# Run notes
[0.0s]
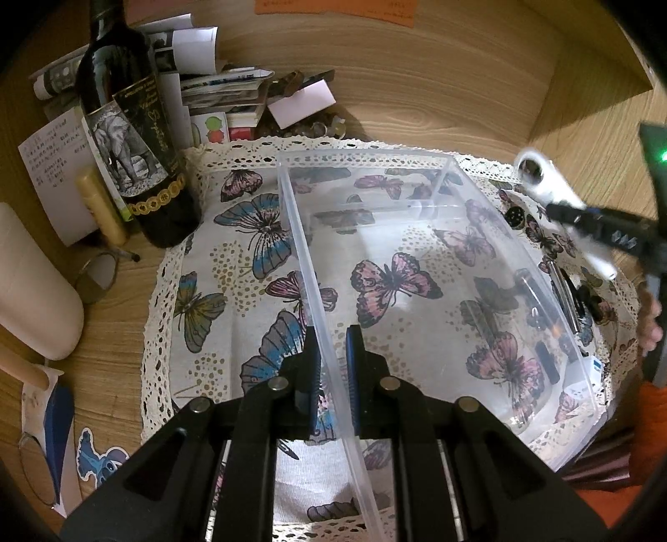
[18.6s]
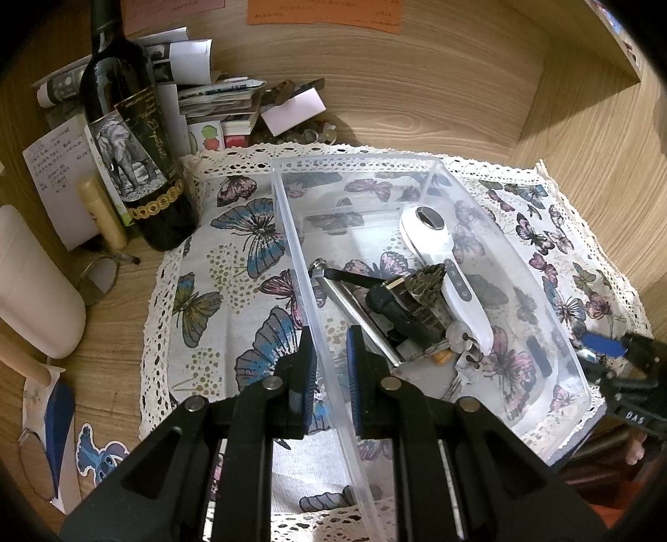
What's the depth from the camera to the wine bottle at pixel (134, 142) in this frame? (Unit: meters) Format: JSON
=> {"answer_m": 0.136}
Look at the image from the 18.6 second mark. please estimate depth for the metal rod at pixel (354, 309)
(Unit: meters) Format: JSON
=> {"answer_m": 0.182}
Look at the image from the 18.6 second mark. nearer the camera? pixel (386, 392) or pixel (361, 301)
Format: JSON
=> {"answer": "pixel (386, 392)"}
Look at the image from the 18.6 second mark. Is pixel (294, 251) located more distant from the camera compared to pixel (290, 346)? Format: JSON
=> {"answer": false}
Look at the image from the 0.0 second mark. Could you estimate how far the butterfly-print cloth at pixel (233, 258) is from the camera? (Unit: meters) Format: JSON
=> {"answer_m": 0.209}
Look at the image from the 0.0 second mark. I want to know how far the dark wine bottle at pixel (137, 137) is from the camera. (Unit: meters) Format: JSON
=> {"answer_m": 0.130}
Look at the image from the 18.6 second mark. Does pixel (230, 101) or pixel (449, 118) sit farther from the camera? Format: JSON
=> {"answer": "pixel (449, 118)"}
